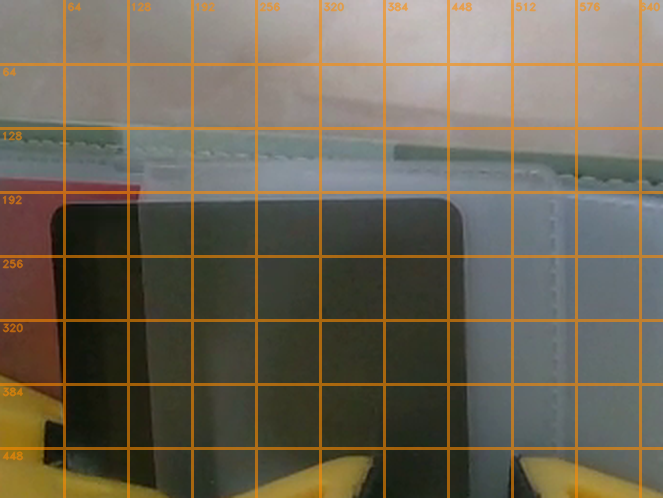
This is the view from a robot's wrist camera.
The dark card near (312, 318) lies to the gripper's left.
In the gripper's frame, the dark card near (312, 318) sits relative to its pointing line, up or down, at 2 cm up.
